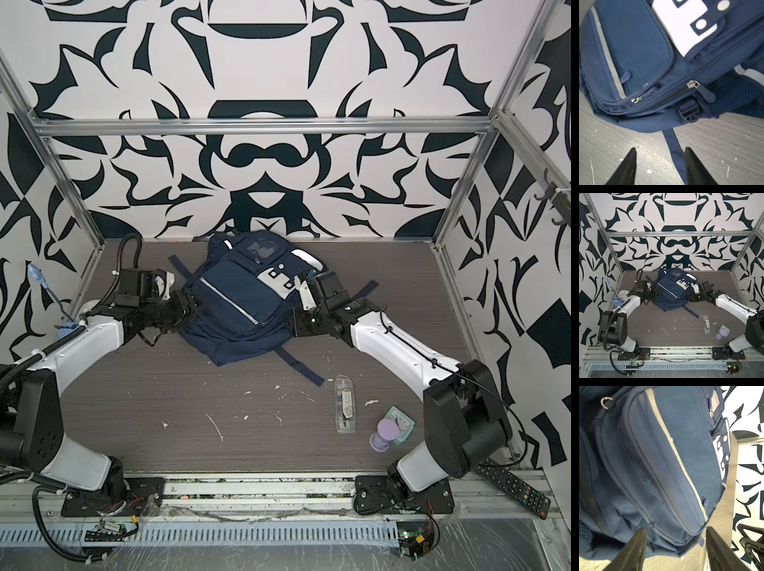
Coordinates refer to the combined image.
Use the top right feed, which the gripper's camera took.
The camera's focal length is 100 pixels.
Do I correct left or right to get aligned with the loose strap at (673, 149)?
right
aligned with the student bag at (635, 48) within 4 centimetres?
no
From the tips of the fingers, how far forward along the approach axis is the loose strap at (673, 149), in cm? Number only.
8.1
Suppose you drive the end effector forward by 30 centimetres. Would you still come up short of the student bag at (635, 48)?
no
